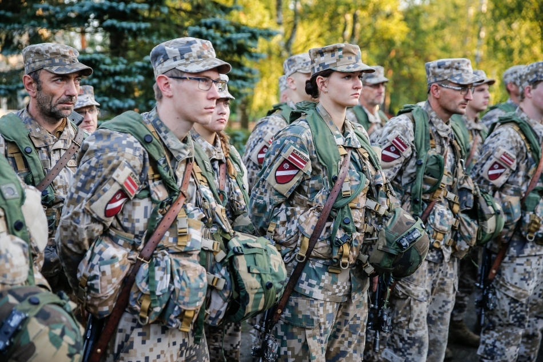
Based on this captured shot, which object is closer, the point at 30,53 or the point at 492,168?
the point at 30,53

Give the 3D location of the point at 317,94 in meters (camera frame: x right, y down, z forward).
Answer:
(0.37, -0.70, 4.32)

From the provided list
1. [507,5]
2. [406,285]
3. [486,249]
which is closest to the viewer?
[406,285]

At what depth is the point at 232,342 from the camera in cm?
468

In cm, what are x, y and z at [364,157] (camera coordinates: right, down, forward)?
(72, -18, 413)

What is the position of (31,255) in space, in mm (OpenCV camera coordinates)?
(-1185, 367, 2643)

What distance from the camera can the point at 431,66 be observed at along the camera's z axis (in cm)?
534

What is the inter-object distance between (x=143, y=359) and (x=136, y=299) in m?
0.34

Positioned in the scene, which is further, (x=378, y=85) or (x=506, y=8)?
(x=506, y=8)

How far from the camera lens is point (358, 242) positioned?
157 inches

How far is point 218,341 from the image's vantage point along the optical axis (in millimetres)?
4539

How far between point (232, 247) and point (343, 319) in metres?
1.35

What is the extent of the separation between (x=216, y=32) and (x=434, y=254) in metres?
6.27

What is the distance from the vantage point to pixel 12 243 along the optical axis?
7.75 ft

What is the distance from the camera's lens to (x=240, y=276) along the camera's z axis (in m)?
3.10

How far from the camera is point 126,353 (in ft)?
9.66

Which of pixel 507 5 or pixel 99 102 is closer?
pixel 99 102

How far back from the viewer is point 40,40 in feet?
30.7

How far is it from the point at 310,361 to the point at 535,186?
3.20 m

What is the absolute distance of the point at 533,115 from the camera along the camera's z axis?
573 centimetres

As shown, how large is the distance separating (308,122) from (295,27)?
13731 mm

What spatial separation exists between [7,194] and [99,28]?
784cm

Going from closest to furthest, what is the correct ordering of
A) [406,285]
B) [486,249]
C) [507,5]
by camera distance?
1. [406,285]
2. [486,249]
3. [507,5]
